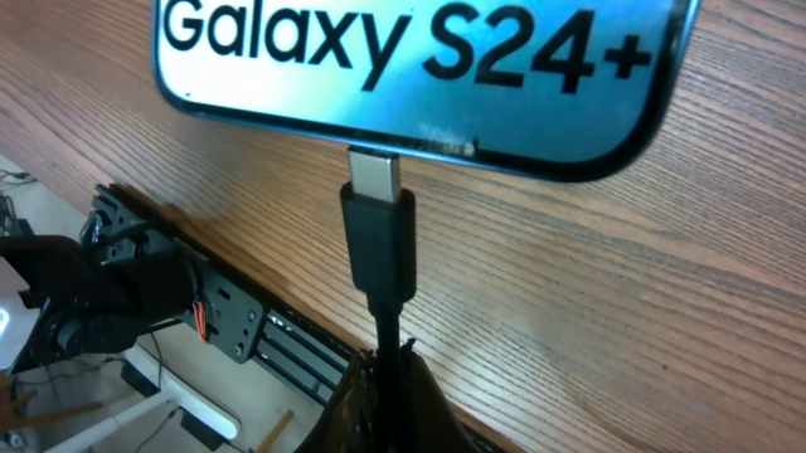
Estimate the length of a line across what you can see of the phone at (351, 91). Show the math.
Actual size ≈ 7.3 cm
Endpoints: (161, 91), (671, 91)
Size in pixels = 671 - 161 = 510 px
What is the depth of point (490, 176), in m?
0.296
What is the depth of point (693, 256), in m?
0.254
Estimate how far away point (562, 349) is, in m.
0.291
